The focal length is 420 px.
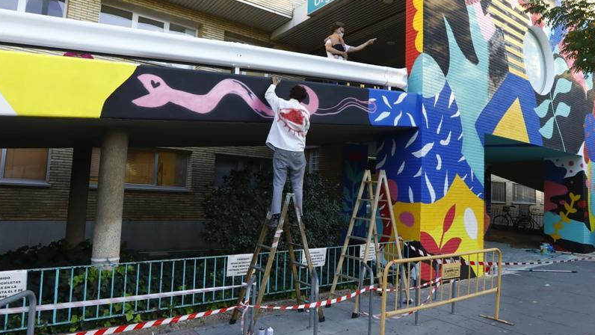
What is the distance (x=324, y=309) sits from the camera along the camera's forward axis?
7077 millimetres

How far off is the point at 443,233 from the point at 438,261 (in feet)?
4.57

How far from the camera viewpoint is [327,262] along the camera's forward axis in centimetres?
813

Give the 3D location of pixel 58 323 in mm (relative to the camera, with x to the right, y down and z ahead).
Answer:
(-2984, 1957, 5596)

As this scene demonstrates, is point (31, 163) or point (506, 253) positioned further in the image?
point (506, 253)

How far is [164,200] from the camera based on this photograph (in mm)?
12407

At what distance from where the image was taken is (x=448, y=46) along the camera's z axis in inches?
349

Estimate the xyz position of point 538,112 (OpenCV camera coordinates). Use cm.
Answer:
(688, -156, 1129)

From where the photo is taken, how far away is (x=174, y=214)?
12.5 meters

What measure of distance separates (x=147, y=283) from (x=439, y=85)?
6.66 meters

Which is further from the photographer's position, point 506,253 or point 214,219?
point 506,253

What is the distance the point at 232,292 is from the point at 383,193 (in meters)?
3.64

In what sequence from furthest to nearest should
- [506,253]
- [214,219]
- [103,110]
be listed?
[506,253], [214,219], [103,110]

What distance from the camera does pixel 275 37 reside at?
43.6 feet

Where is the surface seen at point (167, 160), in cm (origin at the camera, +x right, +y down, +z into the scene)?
(-384, -23, 1281)

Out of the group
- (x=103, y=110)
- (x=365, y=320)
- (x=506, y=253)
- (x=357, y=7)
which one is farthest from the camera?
(x=506, y=253)

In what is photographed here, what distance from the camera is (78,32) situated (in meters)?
5.59

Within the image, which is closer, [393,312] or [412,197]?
[393,312]

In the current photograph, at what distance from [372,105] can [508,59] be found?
5320 mm

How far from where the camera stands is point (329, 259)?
8.16 m

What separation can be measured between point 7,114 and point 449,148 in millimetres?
7566

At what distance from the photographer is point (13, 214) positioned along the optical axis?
34.4 feet

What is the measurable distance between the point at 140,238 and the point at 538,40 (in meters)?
13.0
